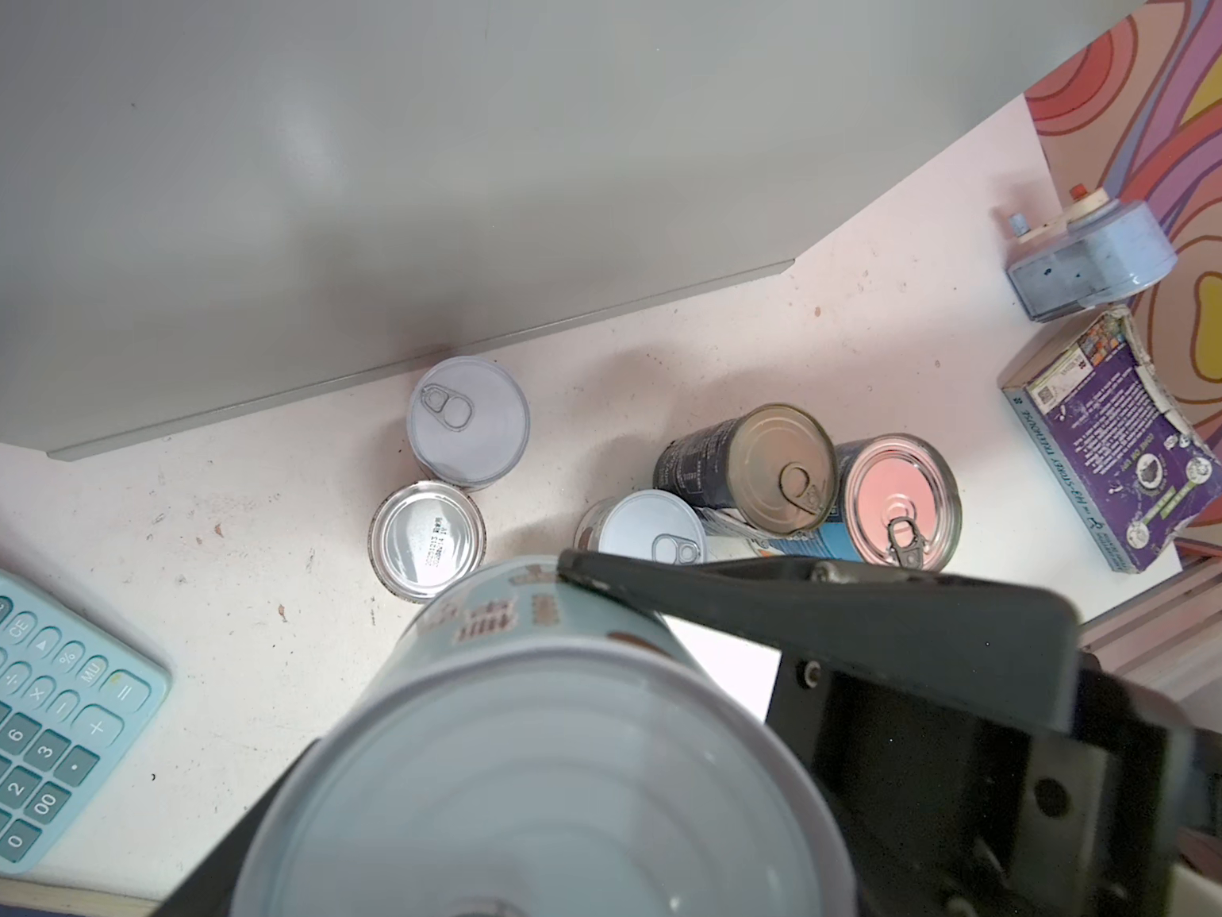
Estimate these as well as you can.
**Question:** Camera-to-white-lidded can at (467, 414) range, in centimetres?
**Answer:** about 32.3 cm

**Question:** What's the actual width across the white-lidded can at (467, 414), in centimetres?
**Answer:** about 7.3 cm

